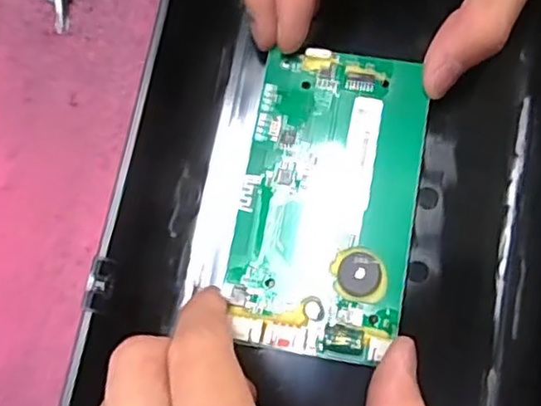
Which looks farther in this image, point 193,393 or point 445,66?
point 445,66

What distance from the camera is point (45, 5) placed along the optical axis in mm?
268

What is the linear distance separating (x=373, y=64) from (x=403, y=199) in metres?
0.050

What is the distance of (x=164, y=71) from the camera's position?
0.306m

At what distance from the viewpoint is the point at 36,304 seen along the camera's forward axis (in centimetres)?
24.1

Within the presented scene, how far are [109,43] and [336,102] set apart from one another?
3.63 inches

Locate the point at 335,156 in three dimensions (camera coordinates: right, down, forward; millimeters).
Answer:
(23, -16, 233)

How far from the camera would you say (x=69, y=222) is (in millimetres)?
247

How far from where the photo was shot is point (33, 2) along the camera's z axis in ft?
0.881

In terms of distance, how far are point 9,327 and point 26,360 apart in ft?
0.044

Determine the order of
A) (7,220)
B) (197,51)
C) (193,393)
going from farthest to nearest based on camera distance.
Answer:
(197,51), (7,220), (193,393)

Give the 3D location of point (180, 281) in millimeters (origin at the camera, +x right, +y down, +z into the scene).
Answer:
(-31, 27, 238)

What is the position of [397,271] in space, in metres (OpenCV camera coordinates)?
(0.043, 0.023, 0.222)

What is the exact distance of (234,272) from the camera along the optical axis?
22.7 cm

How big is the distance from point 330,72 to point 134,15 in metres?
0.082

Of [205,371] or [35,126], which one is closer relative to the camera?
[205,371]

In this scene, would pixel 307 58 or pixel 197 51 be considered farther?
pixel 197 51

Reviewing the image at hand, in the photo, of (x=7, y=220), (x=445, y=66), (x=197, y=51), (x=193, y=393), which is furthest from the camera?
(x=197, y=51)

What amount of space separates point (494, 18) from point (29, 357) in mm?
194

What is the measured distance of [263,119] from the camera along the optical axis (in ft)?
0.784

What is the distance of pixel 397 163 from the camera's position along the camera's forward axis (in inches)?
9.11

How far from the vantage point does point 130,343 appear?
191 mm
